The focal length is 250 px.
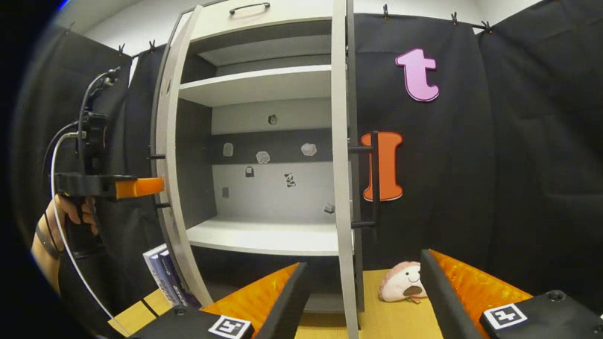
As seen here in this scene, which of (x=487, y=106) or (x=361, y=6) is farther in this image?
(x=361, y=6)

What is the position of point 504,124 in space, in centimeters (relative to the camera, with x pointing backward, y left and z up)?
(-29.3, -34.4, 8.8)

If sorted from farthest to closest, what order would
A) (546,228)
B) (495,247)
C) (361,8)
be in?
(361,8)
(495,247)
(546,228)

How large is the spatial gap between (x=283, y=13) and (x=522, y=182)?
1.450ft

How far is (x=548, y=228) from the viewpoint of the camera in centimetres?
20.6

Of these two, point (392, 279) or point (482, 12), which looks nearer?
point (392, 279)

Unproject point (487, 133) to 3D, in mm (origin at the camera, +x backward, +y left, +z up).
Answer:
(-327, -328, 72)

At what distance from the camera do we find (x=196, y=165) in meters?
0.310

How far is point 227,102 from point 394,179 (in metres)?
0.300

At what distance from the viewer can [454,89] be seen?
34.2 cm

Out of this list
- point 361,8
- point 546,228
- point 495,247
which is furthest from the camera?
point 361,8

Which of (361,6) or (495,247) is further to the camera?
(361,6)

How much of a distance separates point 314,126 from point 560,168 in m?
0.377

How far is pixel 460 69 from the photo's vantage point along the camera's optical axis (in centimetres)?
33.5

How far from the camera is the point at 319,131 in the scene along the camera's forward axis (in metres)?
0.319

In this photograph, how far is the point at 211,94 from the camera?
259 millimetres

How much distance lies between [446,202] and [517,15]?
0.433 m

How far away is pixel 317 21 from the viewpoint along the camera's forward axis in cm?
19.8

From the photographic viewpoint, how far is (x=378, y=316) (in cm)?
25.7

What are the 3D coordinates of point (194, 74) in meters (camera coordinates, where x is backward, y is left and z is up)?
(-0.277, 0.152, 0.139)

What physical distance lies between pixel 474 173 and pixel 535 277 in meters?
0.258

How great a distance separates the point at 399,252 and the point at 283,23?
1.436 ft

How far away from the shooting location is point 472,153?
0.340m
